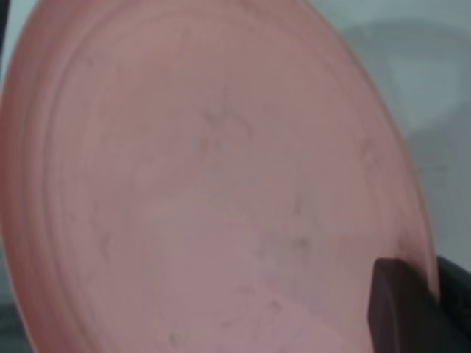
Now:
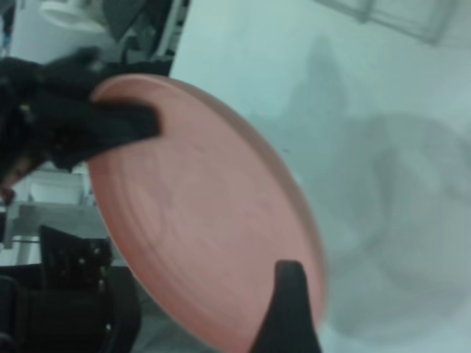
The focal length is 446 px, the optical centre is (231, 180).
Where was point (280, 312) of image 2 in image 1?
on the gripper
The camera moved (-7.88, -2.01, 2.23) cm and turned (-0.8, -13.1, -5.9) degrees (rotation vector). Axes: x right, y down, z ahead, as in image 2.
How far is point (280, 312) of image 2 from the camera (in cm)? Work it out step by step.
In image 1: it moves with the camera, so can't triangulate
Depth ~ 9.6 cm
